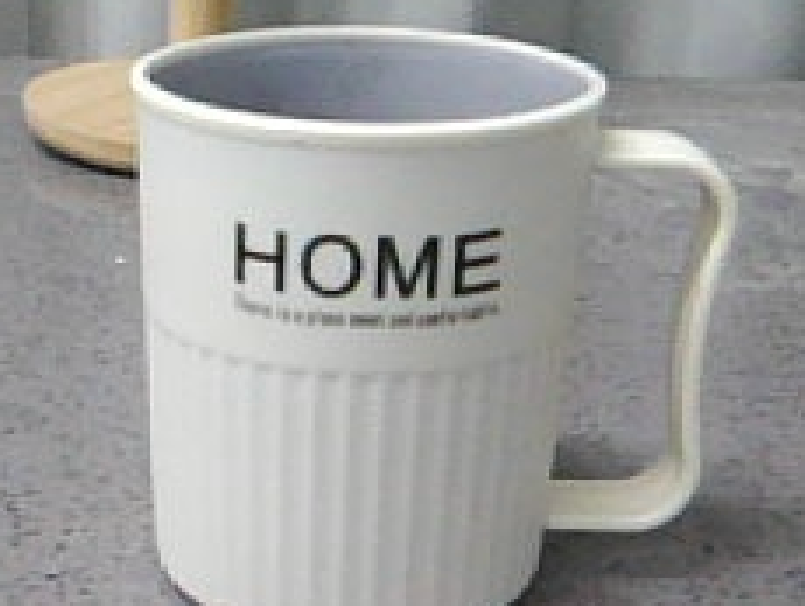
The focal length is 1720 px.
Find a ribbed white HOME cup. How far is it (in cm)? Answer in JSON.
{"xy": [362, 338], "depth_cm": 28.4}
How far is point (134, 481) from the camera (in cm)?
37.5
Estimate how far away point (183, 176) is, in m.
0.285
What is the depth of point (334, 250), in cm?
27.7
